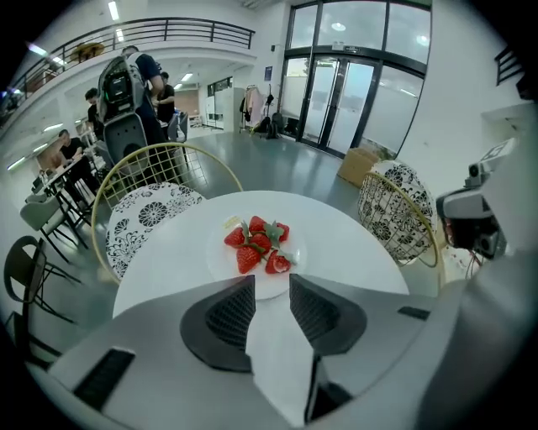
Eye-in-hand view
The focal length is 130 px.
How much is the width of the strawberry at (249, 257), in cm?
about 2.9 cm
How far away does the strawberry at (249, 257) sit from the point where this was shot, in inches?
about 6.1 in
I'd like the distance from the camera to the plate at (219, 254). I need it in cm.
about 17.5 cm
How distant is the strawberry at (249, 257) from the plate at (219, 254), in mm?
about 51 mm
